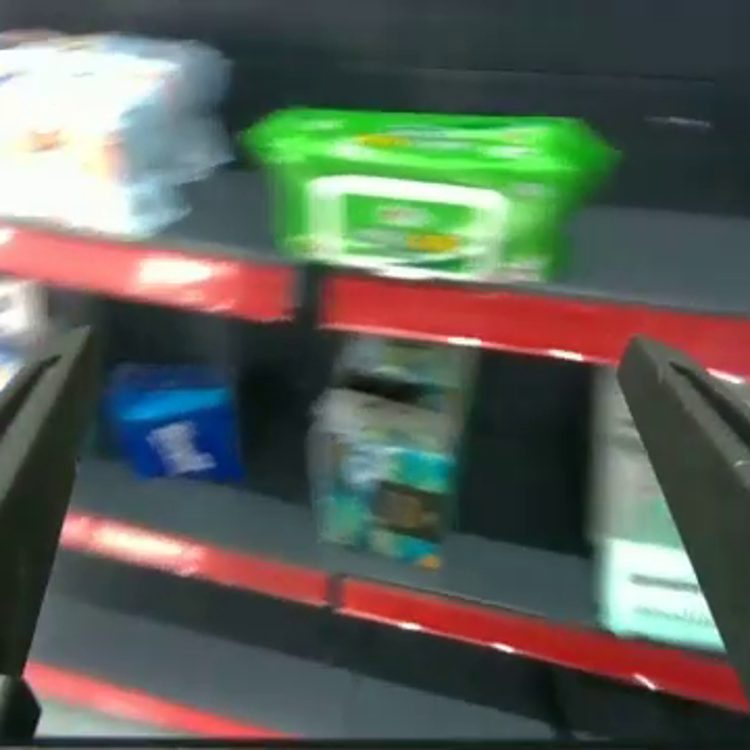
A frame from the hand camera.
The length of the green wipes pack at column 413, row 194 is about 195 millimetres.
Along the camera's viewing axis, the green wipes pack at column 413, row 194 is 435 millimetres out.
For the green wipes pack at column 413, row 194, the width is 103 millimetres.
